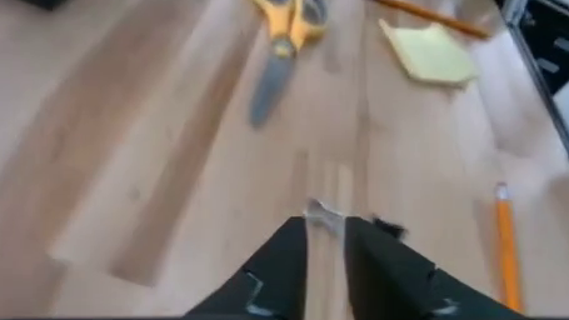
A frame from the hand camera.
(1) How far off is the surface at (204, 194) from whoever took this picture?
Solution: Approx. 20.8 cm.
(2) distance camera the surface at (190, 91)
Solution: Approx. 25.2 cm.
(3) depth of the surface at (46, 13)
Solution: Approx. 25.3 cm.
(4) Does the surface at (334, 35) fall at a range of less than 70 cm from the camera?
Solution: Yes.
